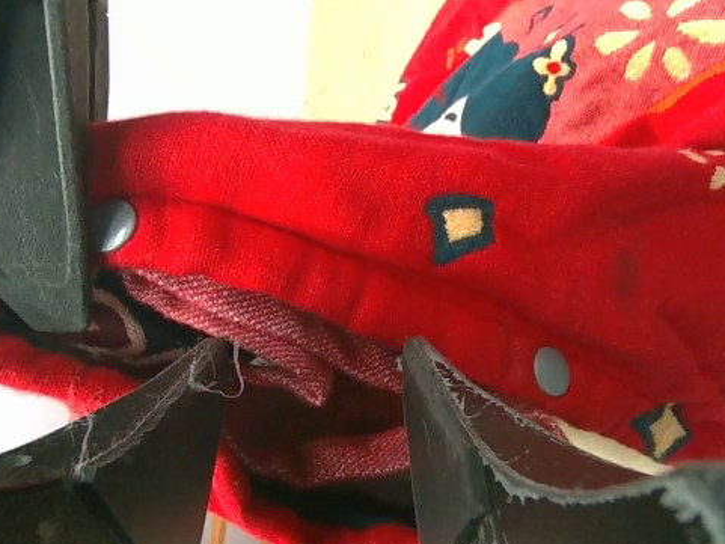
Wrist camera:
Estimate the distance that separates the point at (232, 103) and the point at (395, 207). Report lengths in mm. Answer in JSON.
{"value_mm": 833}
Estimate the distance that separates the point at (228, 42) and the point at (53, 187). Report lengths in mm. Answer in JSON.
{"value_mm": 880}
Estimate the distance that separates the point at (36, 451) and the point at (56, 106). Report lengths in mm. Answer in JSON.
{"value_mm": 74}
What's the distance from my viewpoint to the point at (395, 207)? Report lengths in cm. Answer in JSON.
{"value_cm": 13.7}
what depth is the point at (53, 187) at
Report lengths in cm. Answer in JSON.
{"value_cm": 12.2}
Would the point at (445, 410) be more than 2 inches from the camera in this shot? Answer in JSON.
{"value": true}
